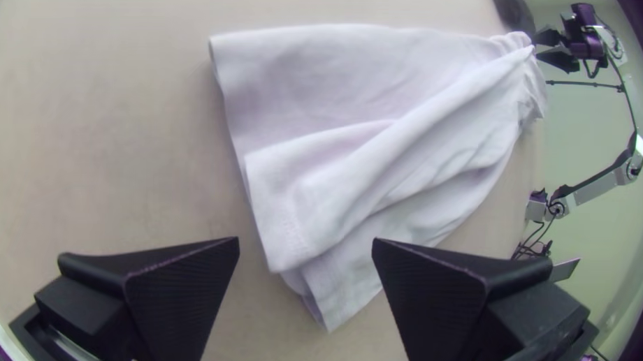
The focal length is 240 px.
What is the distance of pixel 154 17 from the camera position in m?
0.08

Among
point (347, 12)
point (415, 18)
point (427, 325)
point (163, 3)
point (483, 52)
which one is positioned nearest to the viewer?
point (427, 325)

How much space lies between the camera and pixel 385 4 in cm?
15.5

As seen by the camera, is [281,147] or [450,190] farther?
[450,190]

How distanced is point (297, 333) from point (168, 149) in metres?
0.15

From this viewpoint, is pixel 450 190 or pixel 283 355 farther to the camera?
pixel 450 190

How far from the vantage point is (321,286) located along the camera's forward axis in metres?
0.14

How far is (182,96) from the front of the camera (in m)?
0.10

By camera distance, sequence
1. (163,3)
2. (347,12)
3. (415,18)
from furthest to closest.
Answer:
(415,18) > (347,12) > (163,3)

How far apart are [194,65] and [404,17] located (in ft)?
0.57

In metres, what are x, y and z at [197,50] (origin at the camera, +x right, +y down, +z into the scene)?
(-0.063, -0.069, 0.101)

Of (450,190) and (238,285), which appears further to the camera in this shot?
(450,190)

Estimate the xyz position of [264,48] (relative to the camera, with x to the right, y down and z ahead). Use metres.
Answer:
(-0.027, -0.066, 0.105)

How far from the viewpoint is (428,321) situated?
0.06 meters

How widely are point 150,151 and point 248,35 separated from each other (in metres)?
0.08

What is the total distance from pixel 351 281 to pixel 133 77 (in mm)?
177

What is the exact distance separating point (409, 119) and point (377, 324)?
187 mm

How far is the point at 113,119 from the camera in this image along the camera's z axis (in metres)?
0.08

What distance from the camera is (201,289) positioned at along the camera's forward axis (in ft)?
0.23

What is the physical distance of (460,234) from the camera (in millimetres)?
250

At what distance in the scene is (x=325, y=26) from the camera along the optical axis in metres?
0.13

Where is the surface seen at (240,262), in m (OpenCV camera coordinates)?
(-0.046, 0.047, 0.128)

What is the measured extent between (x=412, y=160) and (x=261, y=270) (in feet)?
0.38
